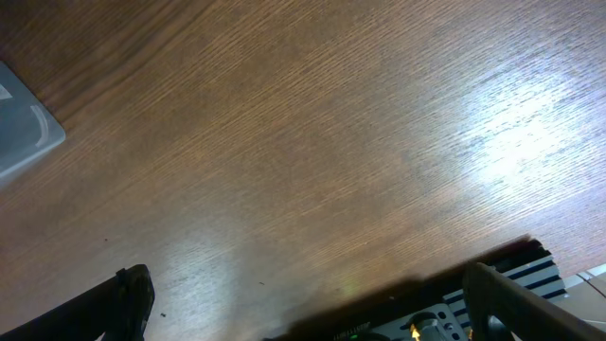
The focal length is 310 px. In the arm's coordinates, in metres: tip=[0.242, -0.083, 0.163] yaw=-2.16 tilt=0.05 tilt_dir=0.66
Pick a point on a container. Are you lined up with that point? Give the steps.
Container: pixel (24, 134)
Where the gripper would land: (311, 127)
Gap right in the picture: about -0.204 m
Gap up in the picture: about 0.005 m, ignoring height (the point only appears below the landing spot because of the viewpoint)
Picture right, in the arm's axes = (cos(yaw), sin(yaw)) = (cos(-2.16), sin(-2.16)) = (-0.556, -0.831)
Picture up, in the arm's axes = (-sin(yaw), cos(yaw)) = (0.831, -0.556)
Move = gap right * picture right + gap up * picture up = -0.204 * (-0.556, -0.831) + 0.005 * (0.831, -0.556) = (0.118, 0.167) m
Goal = tip + move = (0.242, -0.083) + (0.118, 0.167) = (0.360, 0.084) m
Length of the move = sqrt(0.118^2 + 0.167^2) = 0.204 m
Lined up (within 0.02 m)? 0.204 >= 0.02, so no
